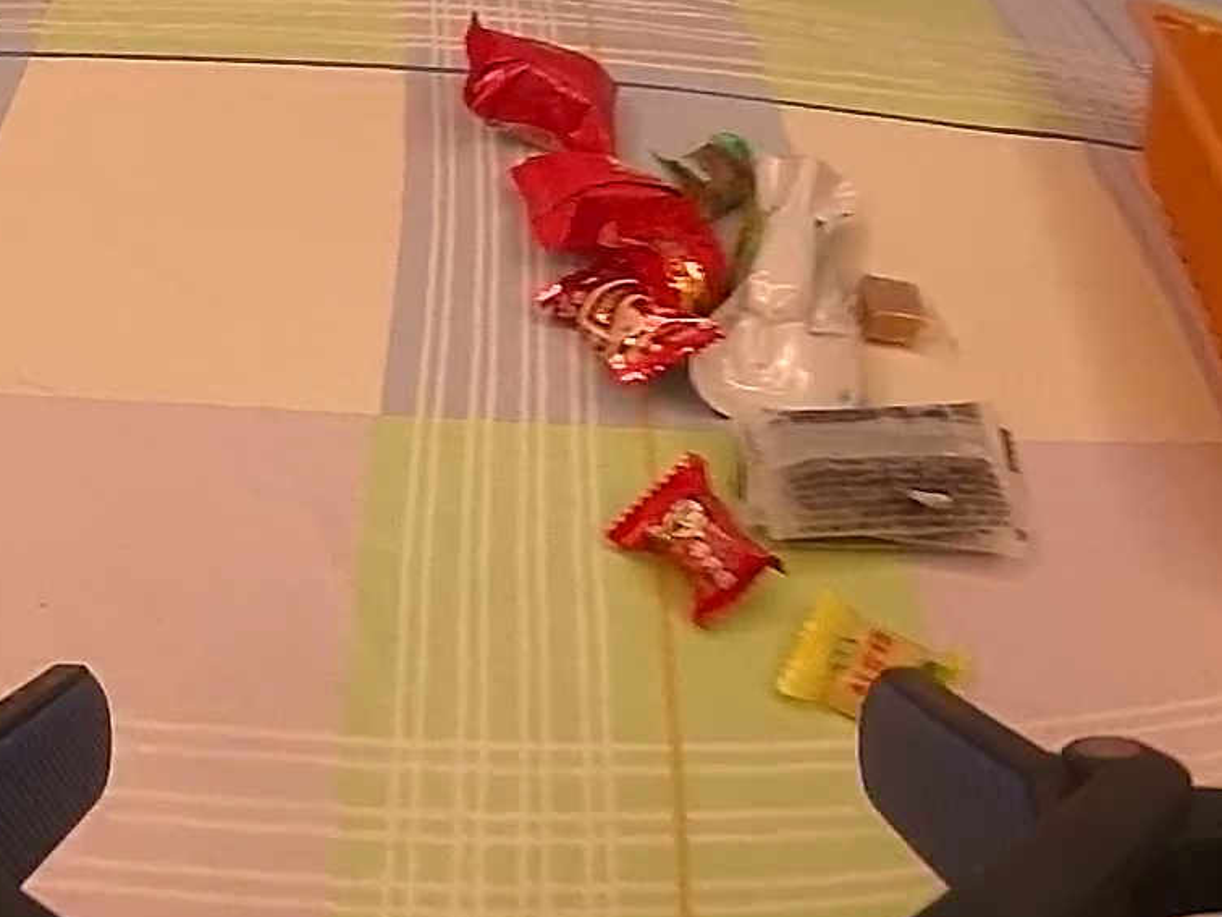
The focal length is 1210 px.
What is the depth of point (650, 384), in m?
0.355
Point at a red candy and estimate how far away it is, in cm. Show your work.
Location: (676, 519)
Opposite edges: (648, 489), (733, 602)
Size in pixels = sqrt((733 - 648)**2 + (602 - 489)**2) = 141 px
Real size ~ 3.6 cm
Distance from the camera = focal length * real size / size in pixels = 1210 * 3.6 / 141 = 30.9 cm
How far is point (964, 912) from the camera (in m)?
0.070
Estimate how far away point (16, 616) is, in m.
0.277
